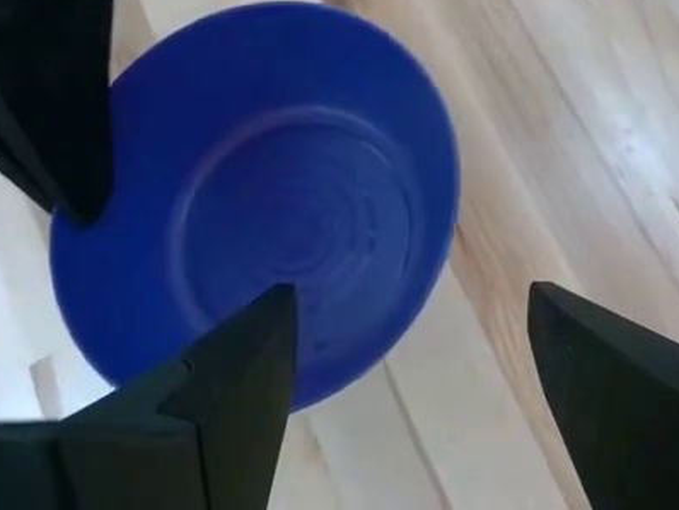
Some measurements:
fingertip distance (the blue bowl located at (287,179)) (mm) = 90
